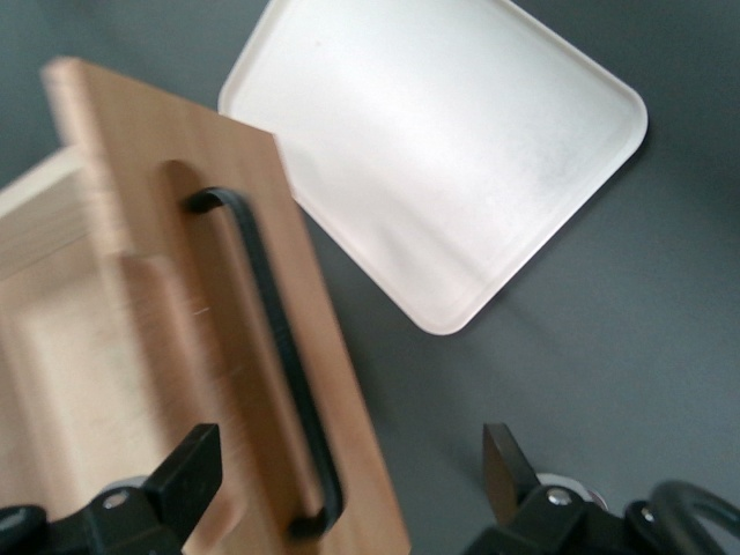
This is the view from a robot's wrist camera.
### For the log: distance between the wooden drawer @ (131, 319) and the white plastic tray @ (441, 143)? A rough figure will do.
34 centimetres.

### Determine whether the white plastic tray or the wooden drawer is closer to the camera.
The wooden drawer.

